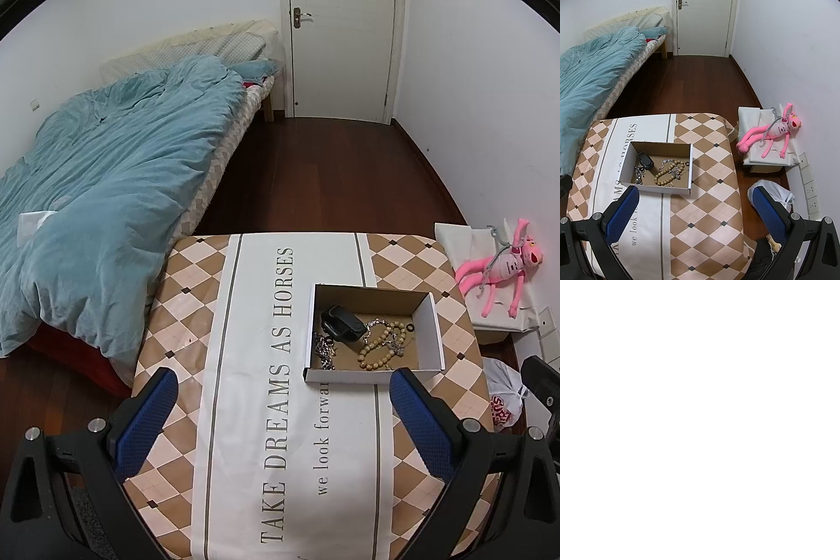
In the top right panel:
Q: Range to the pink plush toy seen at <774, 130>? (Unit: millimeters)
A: approximately 738 millimeters
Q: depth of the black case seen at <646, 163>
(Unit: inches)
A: approximately 12.9 inches
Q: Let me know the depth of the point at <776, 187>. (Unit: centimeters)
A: approximately 64.5 centimeters
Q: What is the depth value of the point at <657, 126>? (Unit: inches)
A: approximately 18.4 inches
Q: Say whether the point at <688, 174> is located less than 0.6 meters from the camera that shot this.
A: yes
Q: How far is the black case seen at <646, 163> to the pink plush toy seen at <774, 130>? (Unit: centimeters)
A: approximately 72.6 centimeters
